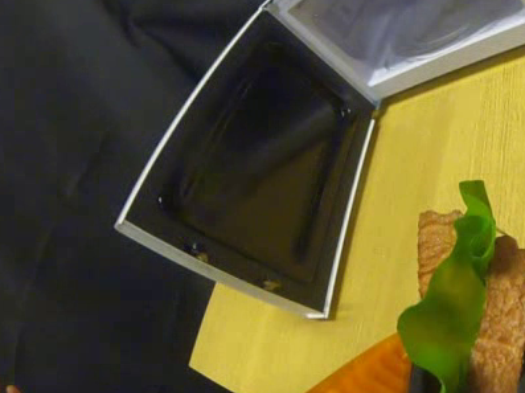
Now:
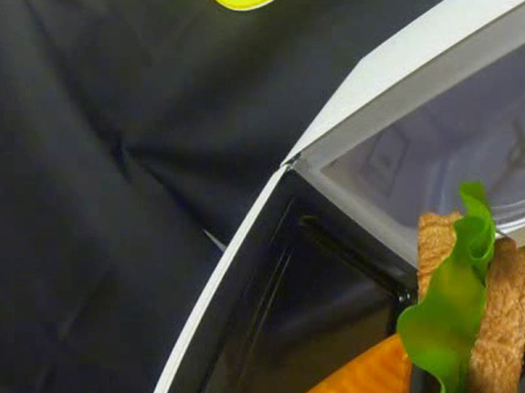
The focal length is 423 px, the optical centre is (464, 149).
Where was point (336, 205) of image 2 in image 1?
[300, 39]
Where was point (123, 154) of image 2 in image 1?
[131, 31]
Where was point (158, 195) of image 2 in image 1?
[161, 64]
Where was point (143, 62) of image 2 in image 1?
out of view
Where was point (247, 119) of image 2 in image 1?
out of view
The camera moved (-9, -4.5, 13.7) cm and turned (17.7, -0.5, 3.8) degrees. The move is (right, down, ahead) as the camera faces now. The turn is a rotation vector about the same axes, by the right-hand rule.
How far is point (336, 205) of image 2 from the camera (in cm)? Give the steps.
Same point in image 1: (300, 39)
Lens distortion: too large to triangulate
Depth: about 38.3 cm
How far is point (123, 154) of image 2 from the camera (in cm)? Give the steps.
Same point in image 1: (131, 31)
Lens distortion: too large to triangulate
Depth: about 81.4 cm
